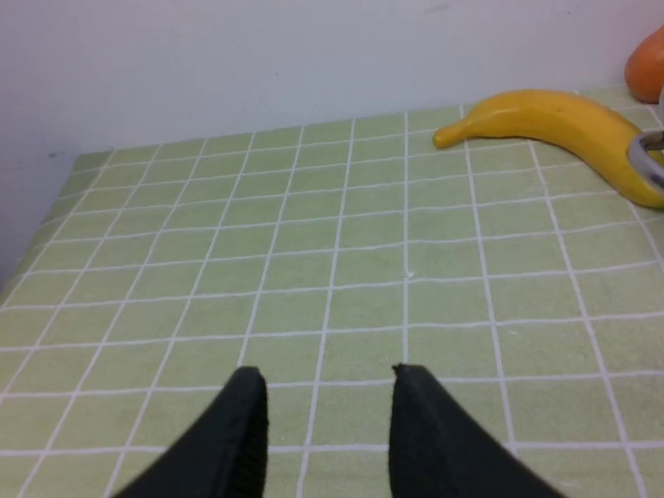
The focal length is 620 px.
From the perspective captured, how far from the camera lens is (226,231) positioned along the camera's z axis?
42.8 centimetres

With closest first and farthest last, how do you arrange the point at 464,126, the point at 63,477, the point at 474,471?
the point at 474,471
the point at 63,477
the point at 464,126

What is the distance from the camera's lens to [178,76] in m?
0.510

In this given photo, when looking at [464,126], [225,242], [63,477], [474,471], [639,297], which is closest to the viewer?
[474,471]

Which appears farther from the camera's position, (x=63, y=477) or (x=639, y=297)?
(x=639, y=297)

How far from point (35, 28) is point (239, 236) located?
242 millimetres

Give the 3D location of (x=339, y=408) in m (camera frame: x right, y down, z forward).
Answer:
(0.003, 0.076, 0.297)

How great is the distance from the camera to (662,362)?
29.3 cm

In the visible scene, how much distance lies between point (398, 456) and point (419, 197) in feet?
1.088

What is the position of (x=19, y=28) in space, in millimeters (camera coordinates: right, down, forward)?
(-243, -171, 482)

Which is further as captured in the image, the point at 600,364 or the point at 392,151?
the point at 392,151

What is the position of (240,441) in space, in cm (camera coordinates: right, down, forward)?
(-1.3, 2.7, 8.7)

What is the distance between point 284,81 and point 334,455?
33.3 centimetres

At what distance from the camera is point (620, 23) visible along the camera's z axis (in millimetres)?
490

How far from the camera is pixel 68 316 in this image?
0.378 m

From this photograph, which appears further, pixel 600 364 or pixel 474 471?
pixel 600 364

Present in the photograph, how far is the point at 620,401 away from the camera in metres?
0.280

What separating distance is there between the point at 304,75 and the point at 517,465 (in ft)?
1.525

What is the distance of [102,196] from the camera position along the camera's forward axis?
489 mm

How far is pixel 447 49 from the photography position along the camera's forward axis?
19.81 inches

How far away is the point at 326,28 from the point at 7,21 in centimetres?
24.6

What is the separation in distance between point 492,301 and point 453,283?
26 mm

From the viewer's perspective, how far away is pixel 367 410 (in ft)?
0.963
